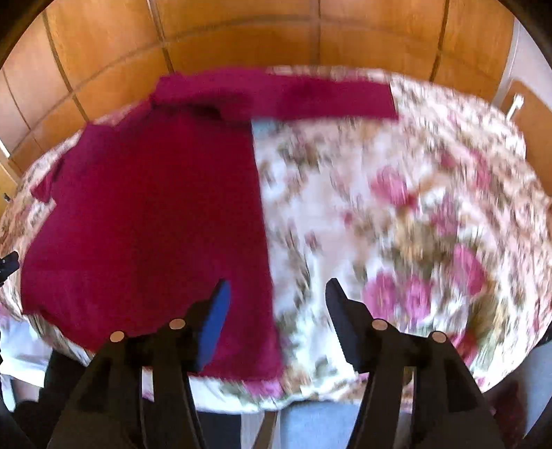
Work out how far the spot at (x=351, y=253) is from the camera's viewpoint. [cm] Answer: 18.7 centimeters
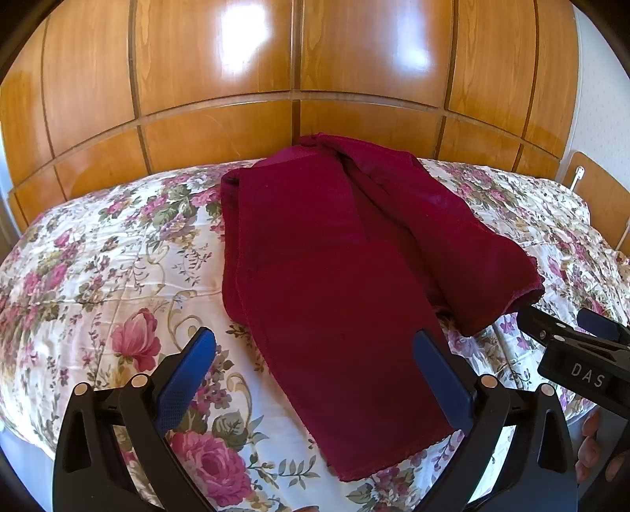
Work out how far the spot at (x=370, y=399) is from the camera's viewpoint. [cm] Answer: 12.0 centimeters
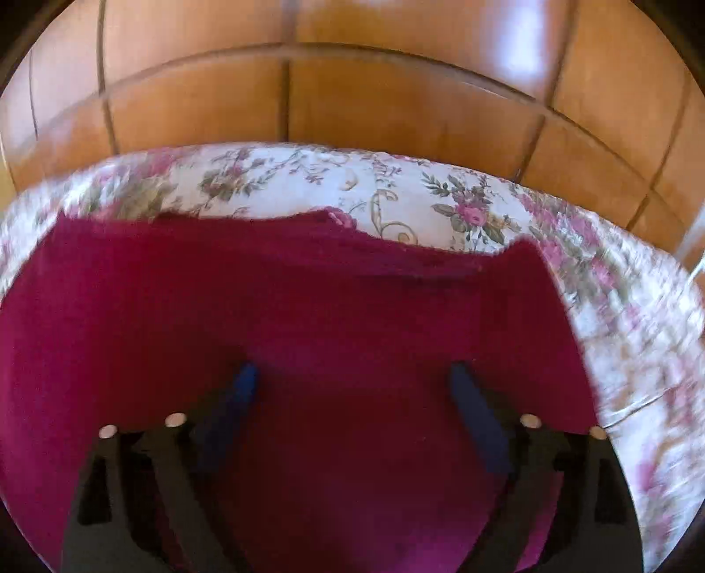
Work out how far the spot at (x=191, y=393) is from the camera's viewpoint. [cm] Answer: 9.6 centimeters
